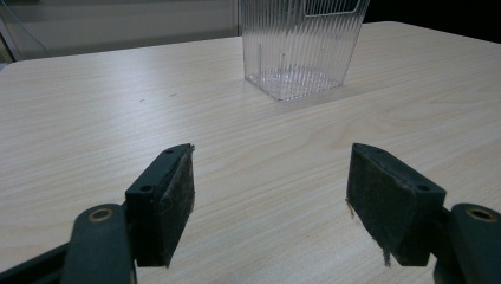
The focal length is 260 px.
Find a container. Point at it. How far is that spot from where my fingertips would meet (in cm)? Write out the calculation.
Where the fingertips would meet: pixel (272, 159), depth: about 11.4 cm
Container: pixel (299, 32), depth: about 23.3 cm
Ahead = object depth - fingertip depth = 23.3 - 11.4 = 11.9 cm
Right of the fingertips: about 3.5 cm
Down from the fingertips: about -10.7 cm
Distance = sqrt(ahead^2 + right^2 + down^2) = sqrt(11.9^2 + 3.5^2 + (-10.7)^2) = 16.4 cm
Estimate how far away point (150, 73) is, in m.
0.327
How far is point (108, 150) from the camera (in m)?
0.198
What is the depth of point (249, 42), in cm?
28.5
